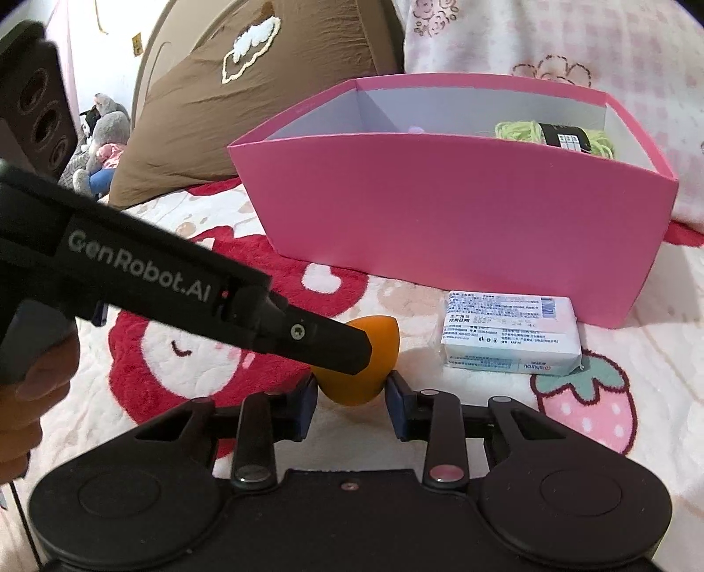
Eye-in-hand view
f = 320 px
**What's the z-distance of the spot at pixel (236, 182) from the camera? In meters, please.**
0.450 m, roughly.

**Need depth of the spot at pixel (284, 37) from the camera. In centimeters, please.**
Its depth is about 33.8 cm.

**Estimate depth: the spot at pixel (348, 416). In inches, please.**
Around 6.7 in.

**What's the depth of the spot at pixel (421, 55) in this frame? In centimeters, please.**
I'd estimate 31.3 cm.

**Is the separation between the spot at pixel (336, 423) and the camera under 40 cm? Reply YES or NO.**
YES

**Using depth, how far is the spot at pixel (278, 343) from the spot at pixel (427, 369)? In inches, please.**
4.4 in

